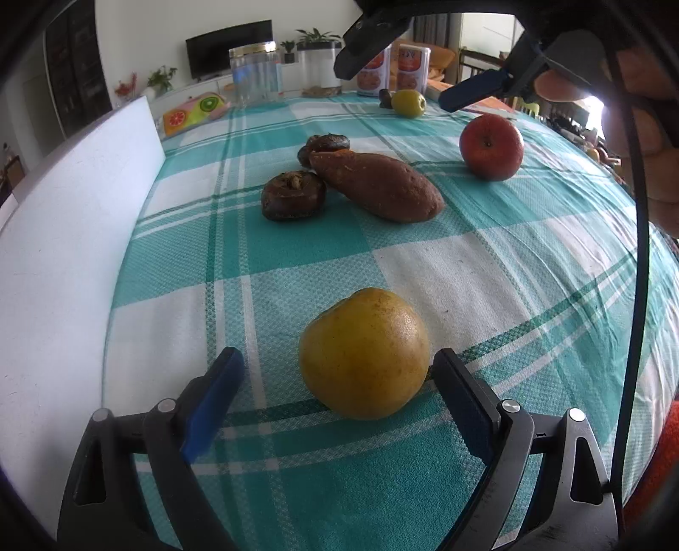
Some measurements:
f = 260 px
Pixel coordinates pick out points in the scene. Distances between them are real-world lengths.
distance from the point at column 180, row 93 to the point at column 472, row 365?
2927 mm
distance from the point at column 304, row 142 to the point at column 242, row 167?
76 mm
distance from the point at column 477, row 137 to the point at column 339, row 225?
161 mm
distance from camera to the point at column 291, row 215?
163 mm
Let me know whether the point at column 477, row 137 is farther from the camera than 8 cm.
yes
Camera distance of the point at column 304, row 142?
258 mm
